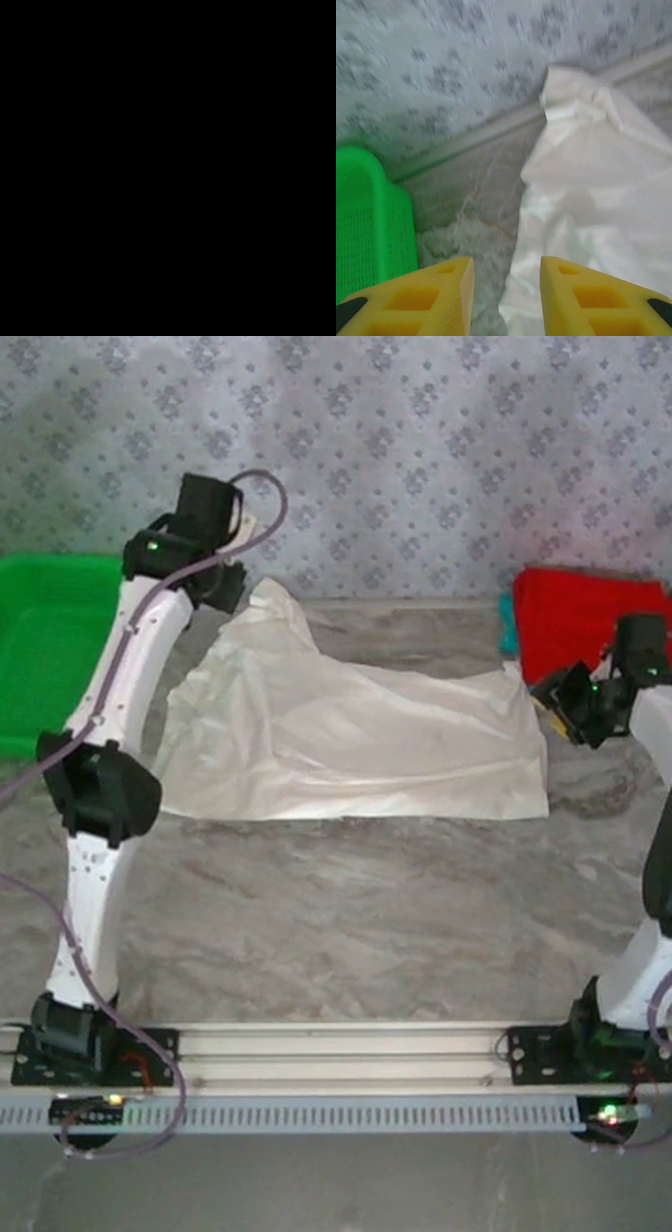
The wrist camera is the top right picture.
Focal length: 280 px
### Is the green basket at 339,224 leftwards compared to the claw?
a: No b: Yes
b

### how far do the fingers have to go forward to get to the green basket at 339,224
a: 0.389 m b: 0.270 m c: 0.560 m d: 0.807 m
b

